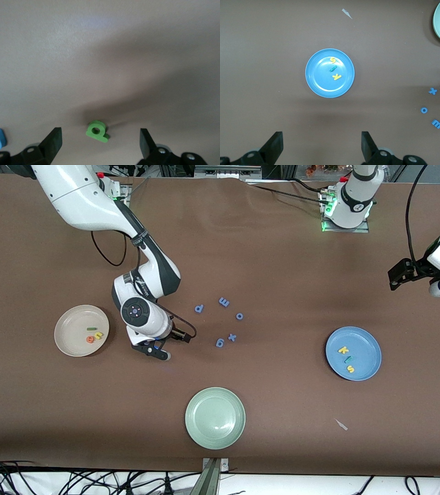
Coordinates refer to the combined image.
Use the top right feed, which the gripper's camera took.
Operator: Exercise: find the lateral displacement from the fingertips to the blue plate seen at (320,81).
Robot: Left by 1.4in.
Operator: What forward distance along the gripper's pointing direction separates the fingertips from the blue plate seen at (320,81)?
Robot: 15.6in.
